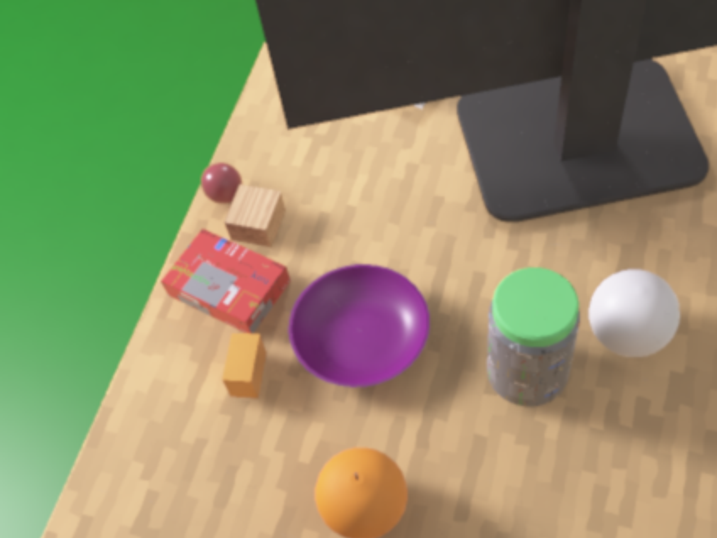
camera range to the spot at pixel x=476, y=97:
0.962 m
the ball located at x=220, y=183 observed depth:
0.901 m
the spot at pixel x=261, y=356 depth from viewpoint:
0.815 m
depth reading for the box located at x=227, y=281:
0.849 m
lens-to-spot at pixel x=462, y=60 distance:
0.811 m
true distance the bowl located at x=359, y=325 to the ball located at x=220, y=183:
0.198 m
